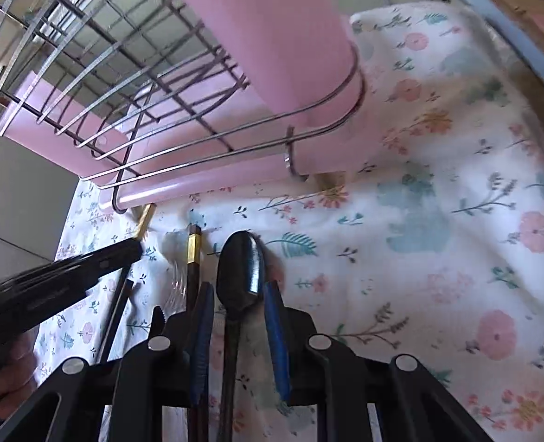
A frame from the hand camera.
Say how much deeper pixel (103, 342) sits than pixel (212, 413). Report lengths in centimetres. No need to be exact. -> That's about 6cm.
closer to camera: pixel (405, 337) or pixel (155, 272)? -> Pixel (405, 337), it seems.
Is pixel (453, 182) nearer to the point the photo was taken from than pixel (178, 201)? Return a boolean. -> True
